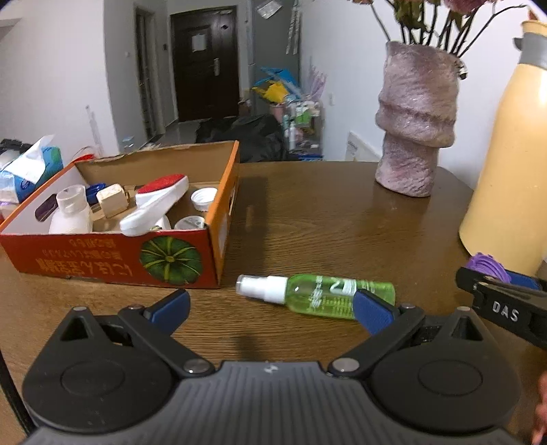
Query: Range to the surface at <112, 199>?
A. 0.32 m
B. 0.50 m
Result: A.
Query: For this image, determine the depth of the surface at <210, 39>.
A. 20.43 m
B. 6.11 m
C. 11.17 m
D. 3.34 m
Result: D.
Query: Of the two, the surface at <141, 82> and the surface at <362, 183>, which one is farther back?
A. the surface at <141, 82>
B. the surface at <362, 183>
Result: A.
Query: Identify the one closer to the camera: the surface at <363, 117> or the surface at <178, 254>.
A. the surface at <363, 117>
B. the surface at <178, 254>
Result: B.
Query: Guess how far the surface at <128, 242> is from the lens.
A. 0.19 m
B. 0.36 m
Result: A.
